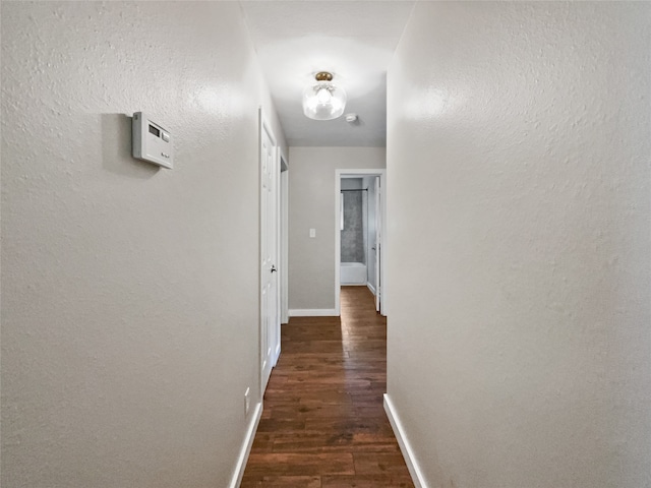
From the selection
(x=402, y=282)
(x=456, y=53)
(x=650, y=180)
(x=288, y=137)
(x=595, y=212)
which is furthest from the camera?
(x=288, y=137)

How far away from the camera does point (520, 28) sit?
74 centimetres

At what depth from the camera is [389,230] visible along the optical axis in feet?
6.97

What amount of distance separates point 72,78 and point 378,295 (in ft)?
14.2

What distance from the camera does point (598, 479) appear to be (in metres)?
0.56

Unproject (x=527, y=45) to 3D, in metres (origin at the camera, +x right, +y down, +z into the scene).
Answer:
(0.46, -0.45, 0.72)

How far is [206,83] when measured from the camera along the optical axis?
1091 mm

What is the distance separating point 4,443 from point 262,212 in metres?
1.80

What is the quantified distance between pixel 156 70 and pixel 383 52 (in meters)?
1.52

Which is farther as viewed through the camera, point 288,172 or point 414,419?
point 288,172

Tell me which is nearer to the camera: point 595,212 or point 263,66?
point 595,212

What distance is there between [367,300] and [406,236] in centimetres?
378

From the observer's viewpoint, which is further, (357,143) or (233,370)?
(357,143)

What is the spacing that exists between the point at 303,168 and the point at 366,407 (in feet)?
9.63

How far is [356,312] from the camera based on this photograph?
14.8 ft

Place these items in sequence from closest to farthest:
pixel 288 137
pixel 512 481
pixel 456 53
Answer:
pixel 512 481
pixel 456 53
pixel 288 137

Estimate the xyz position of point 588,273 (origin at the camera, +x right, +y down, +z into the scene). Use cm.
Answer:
(47, 5, 57)

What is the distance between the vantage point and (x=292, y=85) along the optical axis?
2332 millimetres

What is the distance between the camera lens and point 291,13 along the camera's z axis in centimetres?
154

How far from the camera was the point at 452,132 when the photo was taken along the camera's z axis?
1.12 metres

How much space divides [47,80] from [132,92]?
0.22 meters

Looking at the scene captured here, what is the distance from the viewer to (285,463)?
1633 mm

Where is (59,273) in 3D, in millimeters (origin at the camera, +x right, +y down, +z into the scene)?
(-410, 46, 488)
